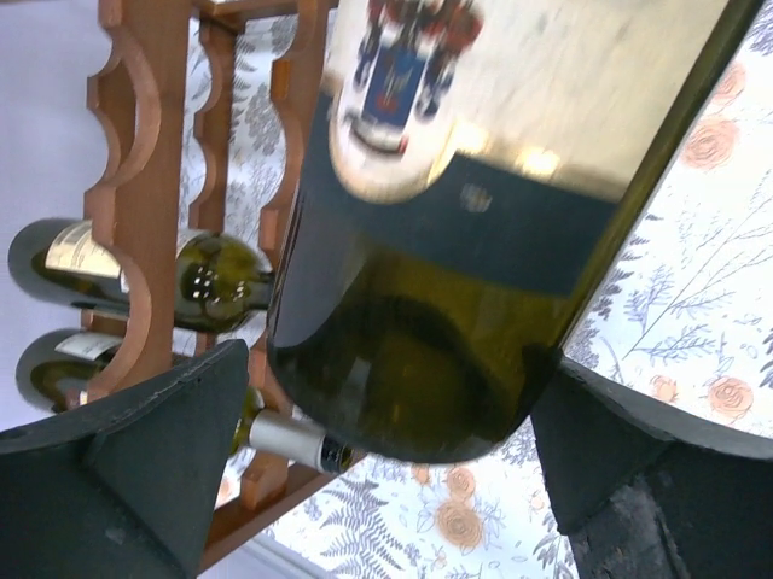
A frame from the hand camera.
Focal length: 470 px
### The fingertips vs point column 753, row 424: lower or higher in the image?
higher

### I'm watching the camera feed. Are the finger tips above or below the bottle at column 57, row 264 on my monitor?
below

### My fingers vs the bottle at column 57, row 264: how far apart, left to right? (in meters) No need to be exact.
0.25 m left

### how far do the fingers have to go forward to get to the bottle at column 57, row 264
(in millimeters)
approx. 159 mm

